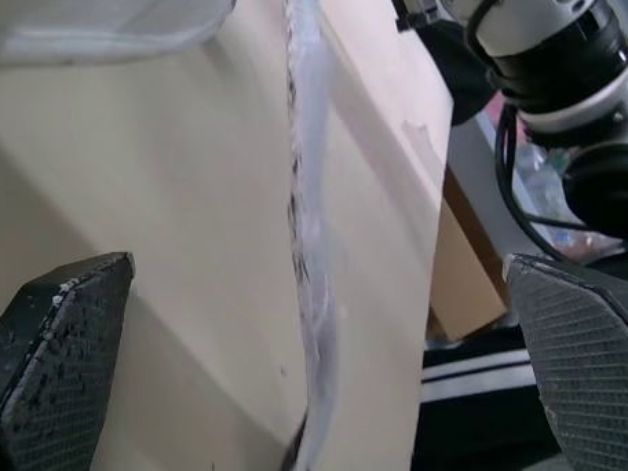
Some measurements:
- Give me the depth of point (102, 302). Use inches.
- approx. 3 in
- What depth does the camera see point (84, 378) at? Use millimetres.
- approx. 74 mm
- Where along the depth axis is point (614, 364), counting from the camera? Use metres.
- approx. 0.07 m
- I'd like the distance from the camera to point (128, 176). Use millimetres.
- approx. 122 mm
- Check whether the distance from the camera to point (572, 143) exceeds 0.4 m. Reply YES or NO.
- NO
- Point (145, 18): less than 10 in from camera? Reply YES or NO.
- YES
